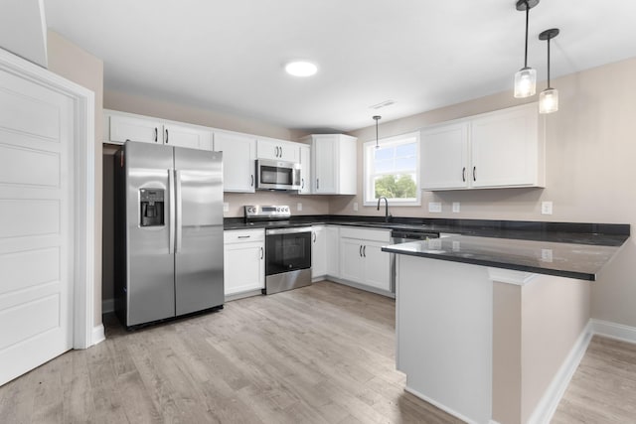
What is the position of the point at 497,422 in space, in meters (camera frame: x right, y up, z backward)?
(0.82, -0.96, -1.39)

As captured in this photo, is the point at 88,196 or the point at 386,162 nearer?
the point at 88,196

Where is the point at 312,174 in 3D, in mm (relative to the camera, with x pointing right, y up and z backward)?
(-84, 579, -4656)

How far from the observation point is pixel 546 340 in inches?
62.9

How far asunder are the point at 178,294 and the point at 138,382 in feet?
3.54

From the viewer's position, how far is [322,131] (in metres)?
4.89

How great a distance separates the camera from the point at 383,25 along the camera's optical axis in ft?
6.69

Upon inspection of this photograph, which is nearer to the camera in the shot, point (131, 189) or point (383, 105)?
point (131, 189)

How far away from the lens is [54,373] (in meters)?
2.02

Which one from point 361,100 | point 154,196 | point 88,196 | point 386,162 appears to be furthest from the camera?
point 386,162

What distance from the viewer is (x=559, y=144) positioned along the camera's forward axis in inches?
112

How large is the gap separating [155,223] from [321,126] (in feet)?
9.05

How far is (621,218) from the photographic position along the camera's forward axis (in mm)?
2545

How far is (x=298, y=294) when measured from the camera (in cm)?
380

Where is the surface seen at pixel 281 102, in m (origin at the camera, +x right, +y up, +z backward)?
(-0.42, 1.28, -3.55)

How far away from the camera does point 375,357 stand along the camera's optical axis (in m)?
2.21

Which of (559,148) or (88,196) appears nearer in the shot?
(88,196)

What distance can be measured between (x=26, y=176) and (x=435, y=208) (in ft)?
12.7

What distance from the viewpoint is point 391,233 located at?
3.62m

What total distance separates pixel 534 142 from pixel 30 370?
4330 mm

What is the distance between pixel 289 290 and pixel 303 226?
0.85 metres

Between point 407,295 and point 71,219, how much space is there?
253 cm

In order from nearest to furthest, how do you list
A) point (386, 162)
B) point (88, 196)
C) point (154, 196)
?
point (88, 196), point (154, 196), point (386, 162)
